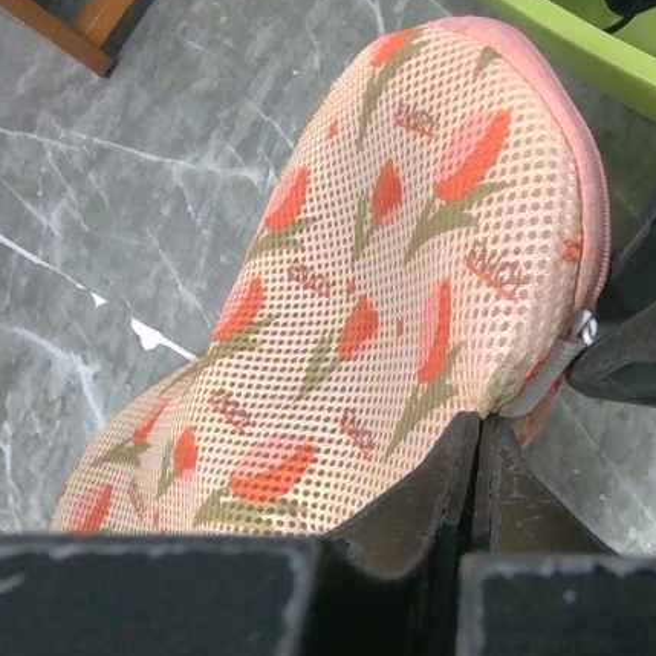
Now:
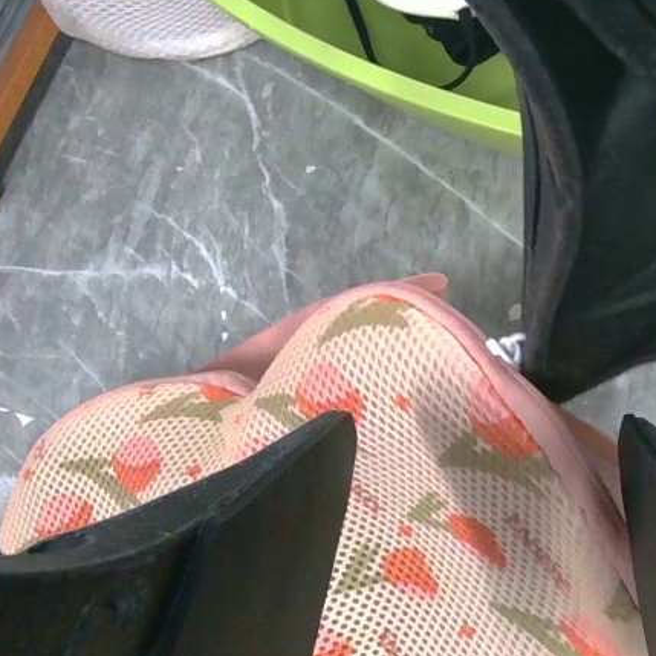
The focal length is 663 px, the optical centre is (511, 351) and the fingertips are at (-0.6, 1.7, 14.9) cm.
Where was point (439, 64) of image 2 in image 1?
[596, 7]
